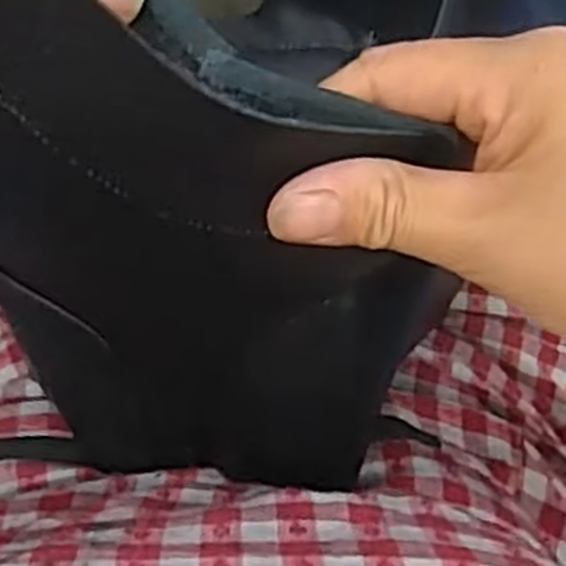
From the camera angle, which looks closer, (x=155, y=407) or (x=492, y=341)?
(x=155, y=407)

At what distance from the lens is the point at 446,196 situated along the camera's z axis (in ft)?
0.74

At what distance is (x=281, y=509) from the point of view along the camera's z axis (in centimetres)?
24.3

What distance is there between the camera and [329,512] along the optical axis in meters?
0.24

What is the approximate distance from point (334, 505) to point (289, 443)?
0.210ft

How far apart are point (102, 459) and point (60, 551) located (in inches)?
4.31

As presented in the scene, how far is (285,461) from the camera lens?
311 mm

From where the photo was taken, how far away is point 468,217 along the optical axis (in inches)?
8.82

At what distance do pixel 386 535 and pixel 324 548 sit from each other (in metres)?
0.02

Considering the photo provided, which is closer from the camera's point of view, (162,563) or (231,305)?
(162,563)

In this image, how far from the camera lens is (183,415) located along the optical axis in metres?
0.30

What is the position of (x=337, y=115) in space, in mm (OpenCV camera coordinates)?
(14, -43, 237)

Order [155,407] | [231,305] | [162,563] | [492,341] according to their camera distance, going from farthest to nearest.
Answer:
[492,341], [155,407], [231,305], [162,563]

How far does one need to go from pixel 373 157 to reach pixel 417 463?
4.86 inches

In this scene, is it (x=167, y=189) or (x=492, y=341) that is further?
(x=492, y=341)

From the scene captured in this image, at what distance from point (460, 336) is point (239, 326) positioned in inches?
6.83

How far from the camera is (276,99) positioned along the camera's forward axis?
0.23 meters

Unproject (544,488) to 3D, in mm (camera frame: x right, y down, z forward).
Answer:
(96, 75, 344)

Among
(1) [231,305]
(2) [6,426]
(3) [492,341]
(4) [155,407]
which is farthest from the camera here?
(3) [492,341]

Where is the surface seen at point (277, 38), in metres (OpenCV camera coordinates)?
(-0.002, -0.080, 0.301)

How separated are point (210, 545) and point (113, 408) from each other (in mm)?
101

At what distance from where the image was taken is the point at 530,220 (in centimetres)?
21.8

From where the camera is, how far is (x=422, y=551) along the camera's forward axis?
22.4cm
